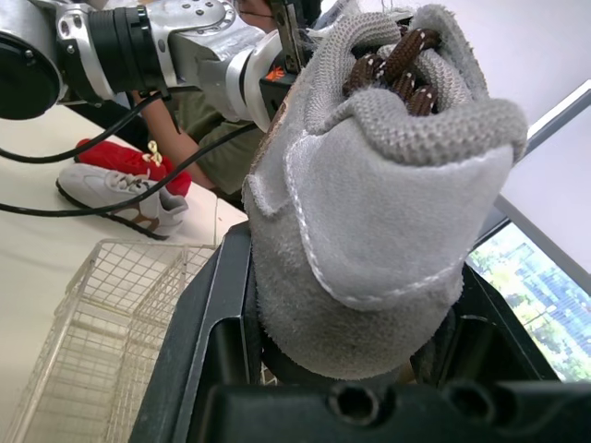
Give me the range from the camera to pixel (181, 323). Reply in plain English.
I'd say 6 centimetres.
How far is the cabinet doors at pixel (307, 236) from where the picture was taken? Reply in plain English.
I can't see the cabinet doors here.
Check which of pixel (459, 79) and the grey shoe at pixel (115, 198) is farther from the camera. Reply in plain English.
That's the grey shoe at pixel (115, 198).
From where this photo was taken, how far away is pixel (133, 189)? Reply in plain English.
I'd estimate 46 centimetres.
